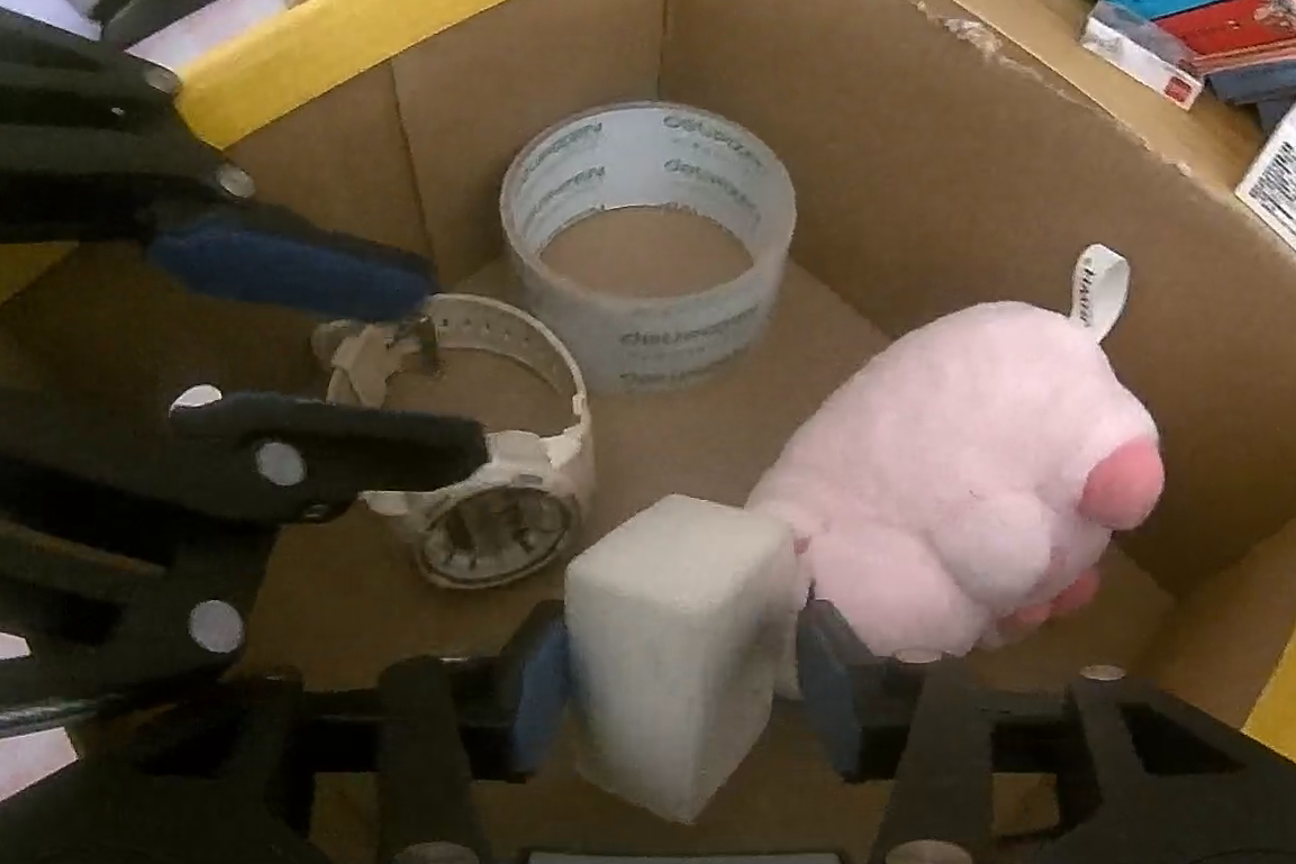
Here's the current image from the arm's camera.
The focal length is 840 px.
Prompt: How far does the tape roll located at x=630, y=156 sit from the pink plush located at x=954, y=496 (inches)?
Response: Approx. 6.1 in

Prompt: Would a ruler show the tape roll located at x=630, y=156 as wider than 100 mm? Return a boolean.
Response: False

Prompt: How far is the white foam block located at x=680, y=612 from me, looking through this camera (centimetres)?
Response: Approx. 12.6 cm

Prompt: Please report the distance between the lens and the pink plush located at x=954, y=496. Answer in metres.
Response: Approx. 0.165 m

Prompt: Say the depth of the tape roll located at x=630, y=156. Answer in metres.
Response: Approx. 0.259 m

